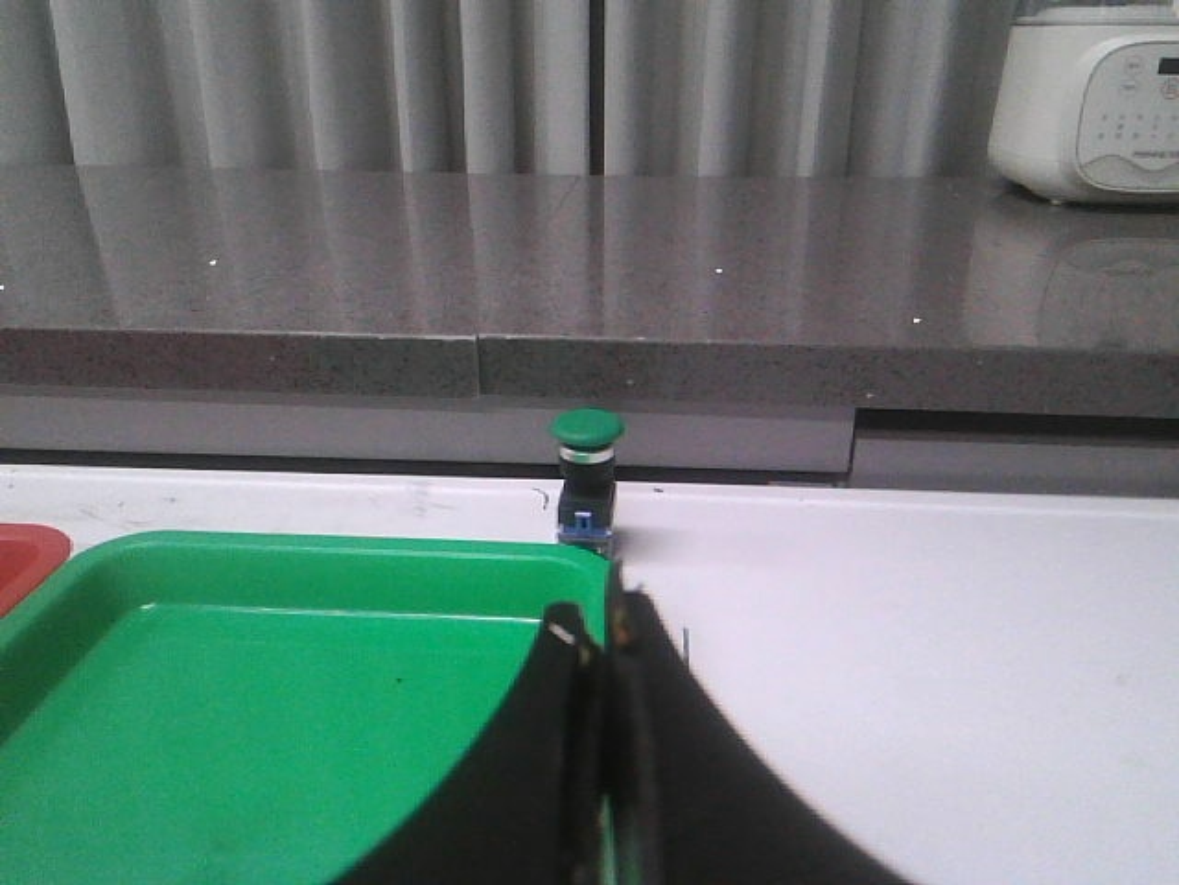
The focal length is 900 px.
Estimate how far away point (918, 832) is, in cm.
32.1
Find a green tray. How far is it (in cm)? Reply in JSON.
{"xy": [231, 708], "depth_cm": 37.7}
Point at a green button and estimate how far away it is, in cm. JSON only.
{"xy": [583, 428], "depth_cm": 46.0}
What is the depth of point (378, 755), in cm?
35.3
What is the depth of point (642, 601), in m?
0.11
